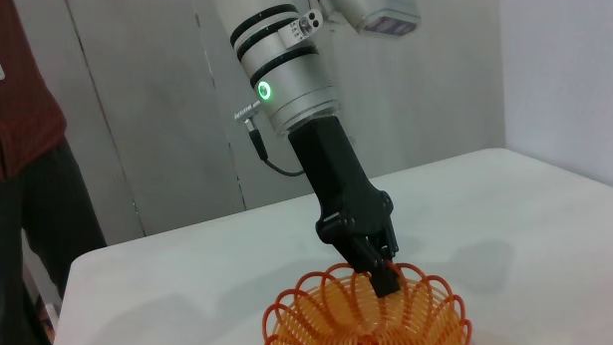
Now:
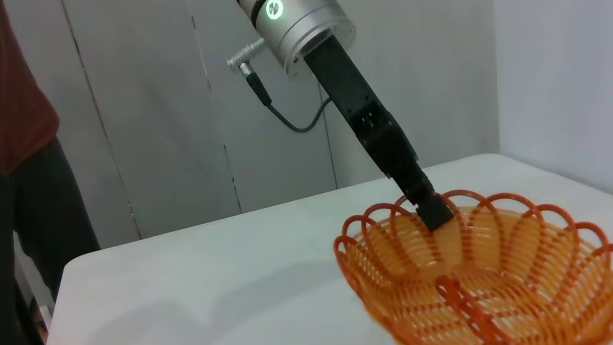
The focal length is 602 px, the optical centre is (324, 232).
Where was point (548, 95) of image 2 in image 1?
[552, 89]
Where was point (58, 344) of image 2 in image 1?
[67, 339]
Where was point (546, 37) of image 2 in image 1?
[550, 31]
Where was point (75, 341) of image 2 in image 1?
[83, 337]
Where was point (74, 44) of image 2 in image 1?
[78, 43]
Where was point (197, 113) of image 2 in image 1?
[201, 110]
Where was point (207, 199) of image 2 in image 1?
[212, 197]
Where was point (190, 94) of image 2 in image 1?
[194, 91]
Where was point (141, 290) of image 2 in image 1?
[147, 286]
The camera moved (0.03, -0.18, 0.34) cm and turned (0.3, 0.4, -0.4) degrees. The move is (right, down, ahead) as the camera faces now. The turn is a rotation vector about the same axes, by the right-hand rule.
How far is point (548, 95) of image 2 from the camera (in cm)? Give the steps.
In image 1: (552, 89)
Lens distortion: small
With the camera's turn undone = (552, 89) rotated by (-0.3, -0.4, 0.4) degrees = (548, 94)
Parallax in y = 94 - 95 = -1 px, too small to triangulate
Depth by eye ≈ 76.4 cm
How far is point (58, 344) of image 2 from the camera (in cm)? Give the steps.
In image 1: (67, 339)
Lens distortion: small
With the camera's turn undone = (67, 339) rotated by (-0.3, -0.4, 0.4) degrees = (61, 341)
Parallax in x = 61 - 58 = 3 px, too small to triangulate
Depth by eye ≈ 56.0 cm
